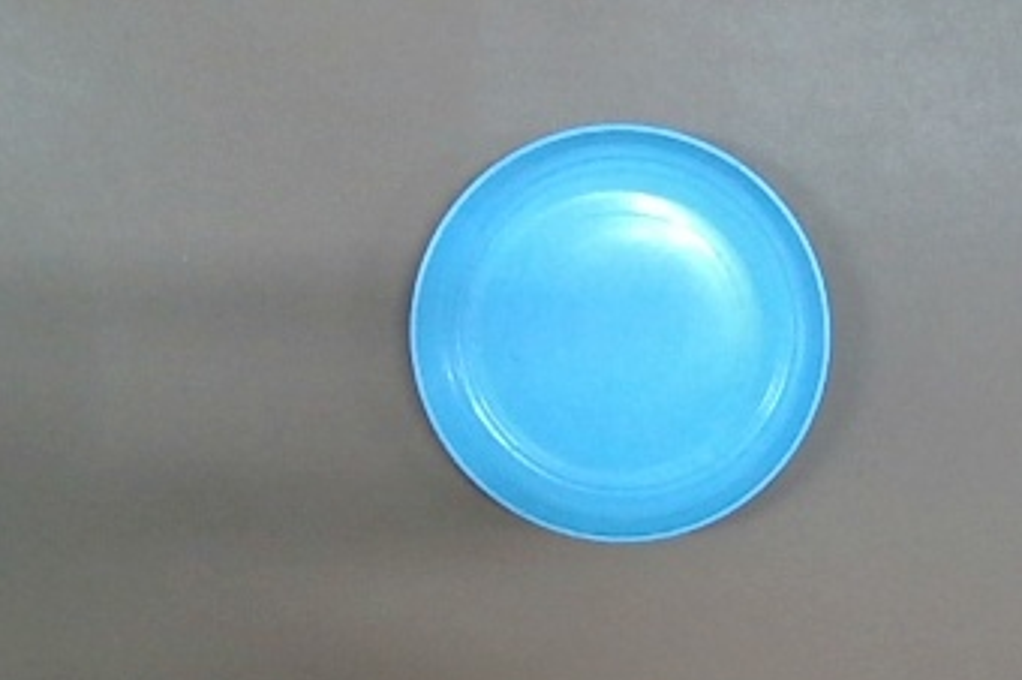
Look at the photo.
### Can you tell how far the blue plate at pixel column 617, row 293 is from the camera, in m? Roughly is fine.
The distance between the lens and the blue plate at pixel column 617, row 293 is 0.56 m.

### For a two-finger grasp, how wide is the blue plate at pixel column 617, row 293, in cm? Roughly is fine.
The width of the blue plate at pixel column 617, row 293 is 20 cm.

